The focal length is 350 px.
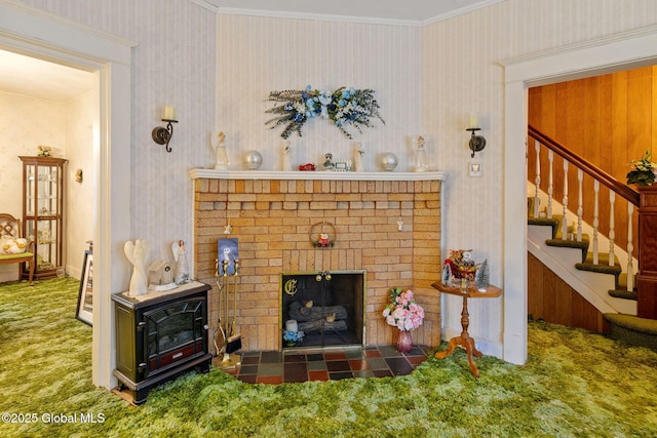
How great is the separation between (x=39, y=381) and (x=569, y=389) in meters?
3.64

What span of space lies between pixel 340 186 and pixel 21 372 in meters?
2.74

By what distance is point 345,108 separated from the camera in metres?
3.01

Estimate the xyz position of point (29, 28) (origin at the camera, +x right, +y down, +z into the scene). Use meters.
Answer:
(-1.71, -1.09, 2.01)

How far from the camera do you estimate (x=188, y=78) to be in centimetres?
279

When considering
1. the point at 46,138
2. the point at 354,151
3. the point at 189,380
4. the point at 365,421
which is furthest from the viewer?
the point at 46,138

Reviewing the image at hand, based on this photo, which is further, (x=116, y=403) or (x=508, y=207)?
(x=508, y=207)

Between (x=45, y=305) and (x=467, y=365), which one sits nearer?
(x=467, y=365)

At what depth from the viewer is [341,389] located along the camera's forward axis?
7.75 feet

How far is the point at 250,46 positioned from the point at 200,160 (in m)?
1.07

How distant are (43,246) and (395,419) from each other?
5744 mm

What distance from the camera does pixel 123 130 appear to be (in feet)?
7.92

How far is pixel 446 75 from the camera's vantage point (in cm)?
309

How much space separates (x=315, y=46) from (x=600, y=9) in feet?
6.88

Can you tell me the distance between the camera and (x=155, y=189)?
261 centimetres

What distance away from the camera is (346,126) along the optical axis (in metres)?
3.11

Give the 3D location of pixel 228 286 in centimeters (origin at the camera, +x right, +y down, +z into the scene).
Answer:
(-83, 56, 292)

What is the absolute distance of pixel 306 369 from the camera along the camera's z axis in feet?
8.72

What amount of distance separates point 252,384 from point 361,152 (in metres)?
2.00

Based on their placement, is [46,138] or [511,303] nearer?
[511,303]

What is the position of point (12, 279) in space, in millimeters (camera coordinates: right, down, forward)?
(-4597, 882, 5109)

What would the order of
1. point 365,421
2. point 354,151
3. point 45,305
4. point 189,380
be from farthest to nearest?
point 45,305 > point 354,151 > point 189,380 > point 365,421

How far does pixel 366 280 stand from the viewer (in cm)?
309
